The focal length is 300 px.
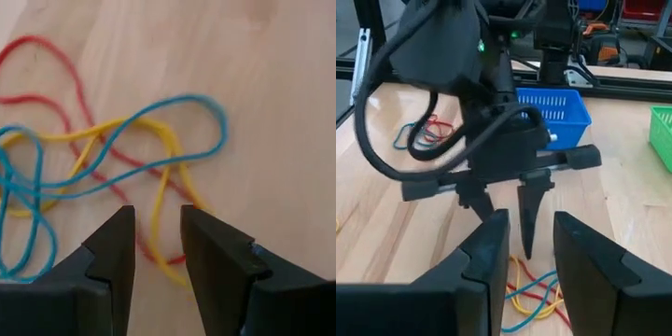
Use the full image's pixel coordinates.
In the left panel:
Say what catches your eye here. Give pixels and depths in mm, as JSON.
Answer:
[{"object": "counter", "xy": [312, 84], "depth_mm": 148}]

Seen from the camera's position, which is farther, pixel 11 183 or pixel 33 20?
pixel 33 20

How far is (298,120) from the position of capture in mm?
142

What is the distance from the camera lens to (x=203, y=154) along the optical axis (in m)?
0.135

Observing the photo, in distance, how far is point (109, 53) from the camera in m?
0.158

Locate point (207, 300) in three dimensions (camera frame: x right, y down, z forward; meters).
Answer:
(0.010, 0.035, 0.082)

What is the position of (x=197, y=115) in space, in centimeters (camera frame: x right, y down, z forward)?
(1.3, -2.4, 14.4)

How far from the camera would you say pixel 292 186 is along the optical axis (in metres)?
0.131

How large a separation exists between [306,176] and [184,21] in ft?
0.329

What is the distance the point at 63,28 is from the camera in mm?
166

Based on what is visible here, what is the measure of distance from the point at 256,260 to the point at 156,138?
83 mm

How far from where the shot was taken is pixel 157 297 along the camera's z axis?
0.116 m

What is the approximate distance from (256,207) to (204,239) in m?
0.053

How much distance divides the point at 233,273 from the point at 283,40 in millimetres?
132

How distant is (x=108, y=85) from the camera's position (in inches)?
5.94

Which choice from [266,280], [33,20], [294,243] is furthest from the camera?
[33,20]

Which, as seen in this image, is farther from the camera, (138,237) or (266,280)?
(138,237)

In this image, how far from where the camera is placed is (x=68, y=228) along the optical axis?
0.125 m
